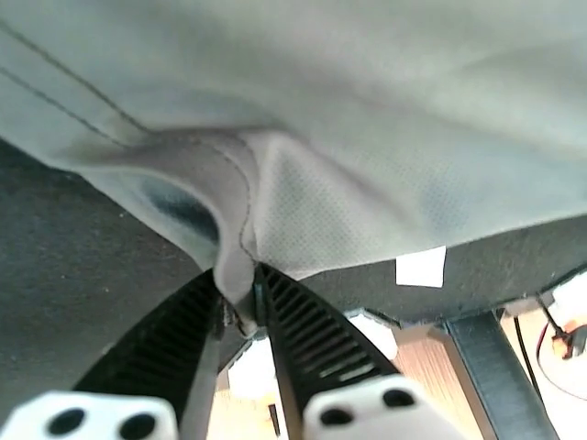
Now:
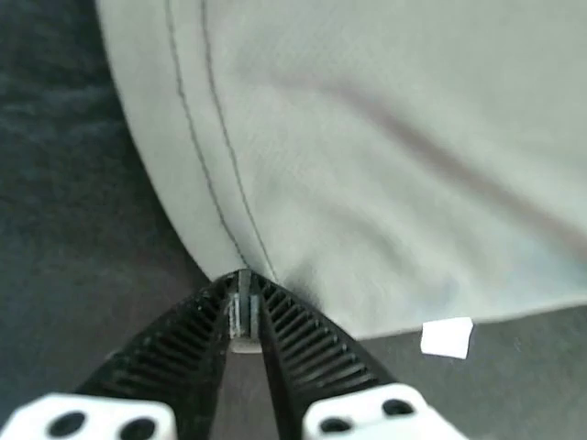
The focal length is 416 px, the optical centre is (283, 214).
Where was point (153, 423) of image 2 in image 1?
on the gripper
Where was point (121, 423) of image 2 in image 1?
on the gripper
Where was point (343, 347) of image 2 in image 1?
on the gripper
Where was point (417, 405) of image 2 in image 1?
on the gripper
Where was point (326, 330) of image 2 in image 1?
on the gripper
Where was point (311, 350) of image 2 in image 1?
on the gripper
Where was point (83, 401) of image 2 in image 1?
on the gripper
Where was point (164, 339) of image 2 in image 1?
on the gripper
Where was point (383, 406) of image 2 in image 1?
on the gripper
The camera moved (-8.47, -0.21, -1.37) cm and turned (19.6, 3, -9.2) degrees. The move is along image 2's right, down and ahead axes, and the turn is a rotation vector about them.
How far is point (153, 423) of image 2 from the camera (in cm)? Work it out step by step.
Same point in image 1: it moves with the camera, so can't triangulate
Estimated depth: about 7.0 cm
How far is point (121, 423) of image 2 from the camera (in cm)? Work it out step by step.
Same point in image 1: it moves with the camera, so can't triangulate
Estimated depth: about 6.8 cm
